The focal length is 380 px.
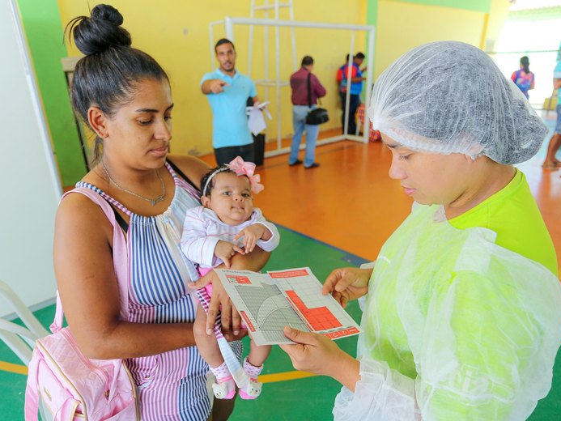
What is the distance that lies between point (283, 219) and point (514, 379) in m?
3.95

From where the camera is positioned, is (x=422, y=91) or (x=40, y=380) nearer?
(x=422, y=91)

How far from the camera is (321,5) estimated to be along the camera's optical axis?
8907mm

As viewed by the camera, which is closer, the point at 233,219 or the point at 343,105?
the point at 233,219

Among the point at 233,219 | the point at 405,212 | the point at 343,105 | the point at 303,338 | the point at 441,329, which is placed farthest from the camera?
the point at 343,105

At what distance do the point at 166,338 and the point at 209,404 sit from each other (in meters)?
0.43

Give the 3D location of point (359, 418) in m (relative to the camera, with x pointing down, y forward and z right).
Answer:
(0.56, 1.03, 0.21)

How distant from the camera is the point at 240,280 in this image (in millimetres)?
1248

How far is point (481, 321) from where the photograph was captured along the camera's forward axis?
759 millimetres

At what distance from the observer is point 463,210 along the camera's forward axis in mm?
962

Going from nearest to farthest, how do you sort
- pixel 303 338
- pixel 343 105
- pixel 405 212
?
pixel 303 338 → pixel 405 212 → pixel 343 105

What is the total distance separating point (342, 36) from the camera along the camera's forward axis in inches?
379

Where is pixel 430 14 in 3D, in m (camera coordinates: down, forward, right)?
(-6.05, 11.76, 4.63)

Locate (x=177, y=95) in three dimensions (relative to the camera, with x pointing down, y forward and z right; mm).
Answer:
(-2122, 6966, -1906)

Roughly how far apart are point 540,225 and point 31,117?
10.1 feet

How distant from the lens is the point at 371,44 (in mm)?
7934

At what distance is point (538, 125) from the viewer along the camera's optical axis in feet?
3.13

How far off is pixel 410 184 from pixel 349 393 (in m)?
0.72

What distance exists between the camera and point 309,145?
6.80 m

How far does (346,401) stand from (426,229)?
61 cm

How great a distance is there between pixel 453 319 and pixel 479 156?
39cm

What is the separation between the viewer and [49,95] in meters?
5.45
